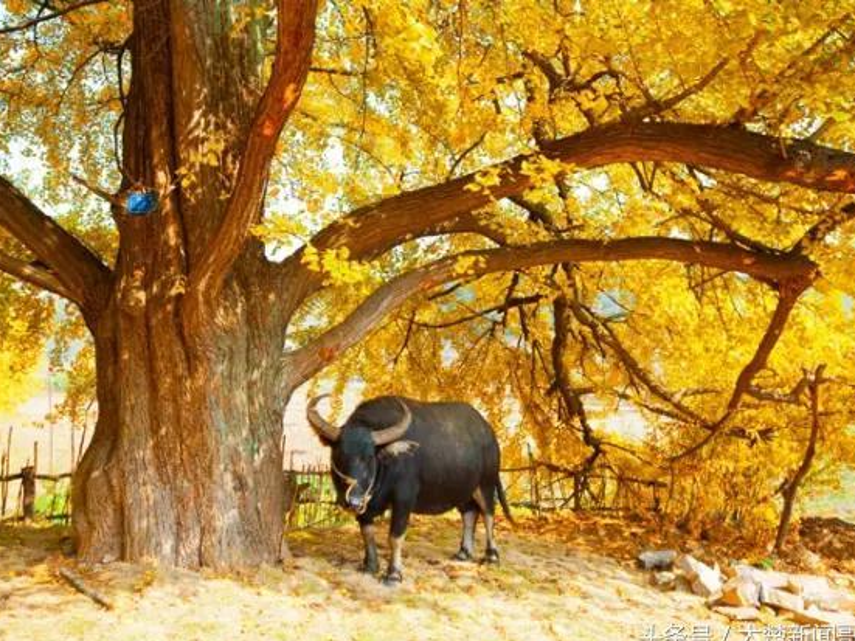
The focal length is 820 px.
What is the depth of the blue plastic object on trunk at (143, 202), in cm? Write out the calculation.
Edges: (125, 202), (157, 202)
Real span ≈ 26.0 cm
Span in the image = 157 − 125 = 32 px
Depth = focal length × real span / span in the image = 820 × 26.0 / 32 = 666.2 cm
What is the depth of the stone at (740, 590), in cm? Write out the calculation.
Edges: (720, 593), (759, 593)
Real span ≈ 35.6 cm
Span in the image = 759 − 720 = 39 px
Depth = focal length × real span / span in the image = 820 × 35.6 / 39 = 748.5 cm
